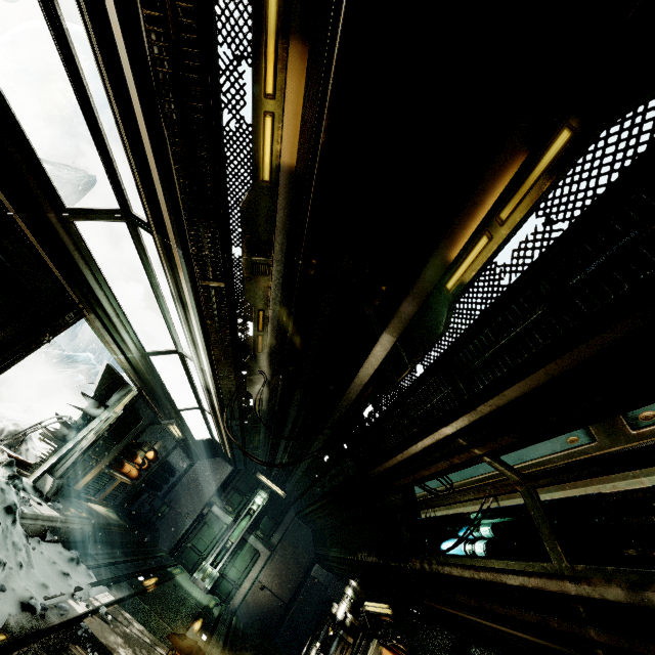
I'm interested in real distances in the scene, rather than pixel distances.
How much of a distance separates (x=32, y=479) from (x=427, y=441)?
323 inches

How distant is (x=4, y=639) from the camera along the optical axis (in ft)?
12.0

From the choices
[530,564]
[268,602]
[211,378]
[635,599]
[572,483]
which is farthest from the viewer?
[268,602]

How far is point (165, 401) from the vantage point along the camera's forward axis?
9156 mm

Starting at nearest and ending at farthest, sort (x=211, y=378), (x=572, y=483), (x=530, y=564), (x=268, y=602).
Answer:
(x=530, y=564) → (x=572, y=483) → (x=211, y=378) → (x=268, y=602)

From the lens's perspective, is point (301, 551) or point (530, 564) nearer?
point (530, 564)

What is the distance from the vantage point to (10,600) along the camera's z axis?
4.25 metres

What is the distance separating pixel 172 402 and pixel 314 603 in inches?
431

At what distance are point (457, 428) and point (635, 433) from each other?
156 centimetres

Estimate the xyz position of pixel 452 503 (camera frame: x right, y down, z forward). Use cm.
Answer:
(167, 234, 437)

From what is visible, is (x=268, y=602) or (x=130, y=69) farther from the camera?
(x=268, y=602)

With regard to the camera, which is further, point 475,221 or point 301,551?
point 301,551

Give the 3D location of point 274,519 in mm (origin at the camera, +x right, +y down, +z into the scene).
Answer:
(-2407, 8762, 14953)

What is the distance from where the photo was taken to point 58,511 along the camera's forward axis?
6.93m

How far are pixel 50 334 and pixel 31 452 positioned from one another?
9.01 m

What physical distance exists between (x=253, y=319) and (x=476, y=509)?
184 inches

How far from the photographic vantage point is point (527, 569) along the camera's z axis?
3254 mm

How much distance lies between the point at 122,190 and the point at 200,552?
49.9 ft

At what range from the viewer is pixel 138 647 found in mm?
5680

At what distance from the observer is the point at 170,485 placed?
14.8 m

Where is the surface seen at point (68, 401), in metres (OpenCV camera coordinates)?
(-15.00, 4.29, 18.94)

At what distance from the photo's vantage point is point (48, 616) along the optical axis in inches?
179

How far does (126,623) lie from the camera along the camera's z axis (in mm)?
6082
